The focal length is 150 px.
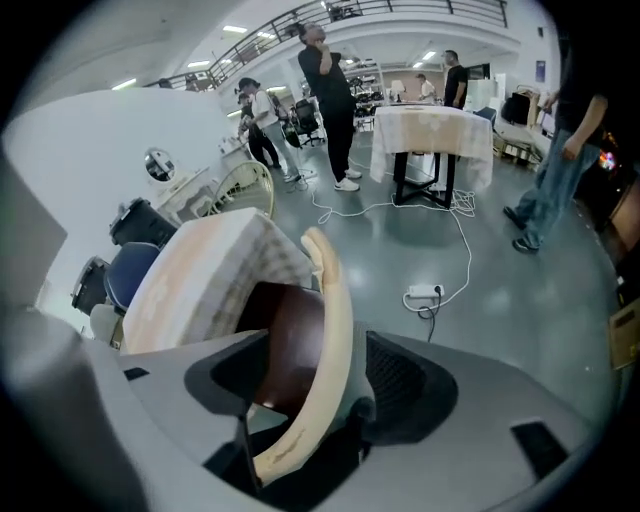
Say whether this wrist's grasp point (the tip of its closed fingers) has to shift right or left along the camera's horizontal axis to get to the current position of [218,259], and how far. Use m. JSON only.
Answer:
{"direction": "left", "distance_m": 0.227}

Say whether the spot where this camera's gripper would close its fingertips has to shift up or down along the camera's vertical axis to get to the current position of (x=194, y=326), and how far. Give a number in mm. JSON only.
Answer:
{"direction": "down", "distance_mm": 91}

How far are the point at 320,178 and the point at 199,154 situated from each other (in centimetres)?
216.3

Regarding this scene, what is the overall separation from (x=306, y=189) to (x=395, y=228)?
1216 millimetres

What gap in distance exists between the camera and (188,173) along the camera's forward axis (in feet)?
5.88

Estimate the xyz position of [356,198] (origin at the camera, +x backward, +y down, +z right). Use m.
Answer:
(-1.377, -0.590, 0.393)

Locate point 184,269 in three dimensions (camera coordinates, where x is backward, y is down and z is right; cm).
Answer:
(-37.0, 3.1, -39.5)

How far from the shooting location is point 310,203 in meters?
1.56

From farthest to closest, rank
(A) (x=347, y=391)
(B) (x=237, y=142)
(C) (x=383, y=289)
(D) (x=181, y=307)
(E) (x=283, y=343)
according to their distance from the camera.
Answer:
(B) (x=237, y=142)
(C) (x=383, y=289)
(A) (x=347, y=391)
(E) (x=283, y=343)
(D) (x=181, y=307)

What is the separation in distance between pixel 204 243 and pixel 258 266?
191 mm

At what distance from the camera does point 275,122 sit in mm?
1552

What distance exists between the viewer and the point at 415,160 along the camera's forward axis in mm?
1563

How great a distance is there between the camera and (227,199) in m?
2.42

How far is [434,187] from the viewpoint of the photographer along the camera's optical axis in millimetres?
1125

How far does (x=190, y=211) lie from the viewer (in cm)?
188.1

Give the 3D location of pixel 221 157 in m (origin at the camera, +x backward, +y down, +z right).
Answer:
(-2.229, -1.902, -1.759)

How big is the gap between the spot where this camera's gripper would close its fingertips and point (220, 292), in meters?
0.30

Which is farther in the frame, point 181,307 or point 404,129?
point 404,129

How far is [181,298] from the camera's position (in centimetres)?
29.4

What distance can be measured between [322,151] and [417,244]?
278.7 centimetres

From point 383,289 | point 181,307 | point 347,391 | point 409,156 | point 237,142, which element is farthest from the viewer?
point 237,142

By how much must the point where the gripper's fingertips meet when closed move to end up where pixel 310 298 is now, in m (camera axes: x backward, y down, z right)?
(-0.361, 0.071, -0.010)

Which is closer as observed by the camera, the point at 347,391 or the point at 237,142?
the point at 347,391

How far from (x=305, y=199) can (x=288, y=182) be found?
2.384ft

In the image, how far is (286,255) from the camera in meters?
0.54

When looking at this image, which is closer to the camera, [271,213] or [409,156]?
[271,213]

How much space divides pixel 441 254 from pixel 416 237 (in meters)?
0.20
